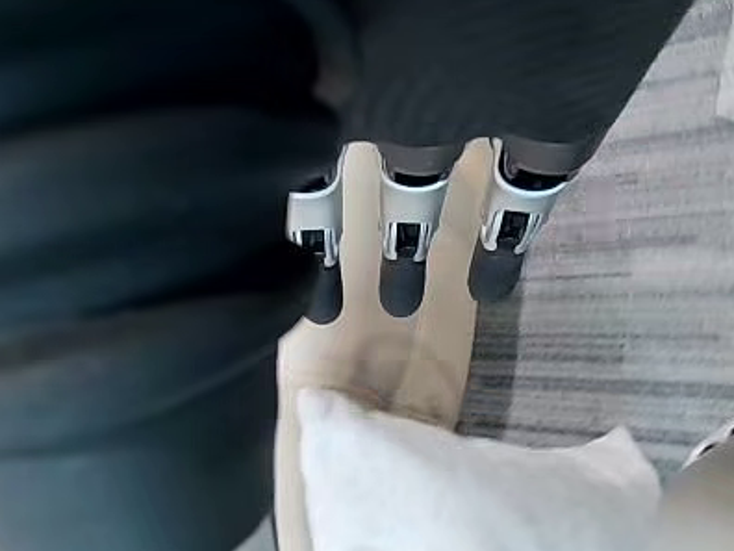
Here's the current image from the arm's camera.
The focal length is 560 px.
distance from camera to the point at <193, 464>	58 millimetres
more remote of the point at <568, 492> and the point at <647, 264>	The point at <647, 264>
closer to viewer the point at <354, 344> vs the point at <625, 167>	The point at <354, 344>
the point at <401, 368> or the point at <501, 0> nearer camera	The point at <501, 0>
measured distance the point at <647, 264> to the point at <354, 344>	349 millimetres
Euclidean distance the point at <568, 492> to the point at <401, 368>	169 millimetres
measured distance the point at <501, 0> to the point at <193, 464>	63 millimetres
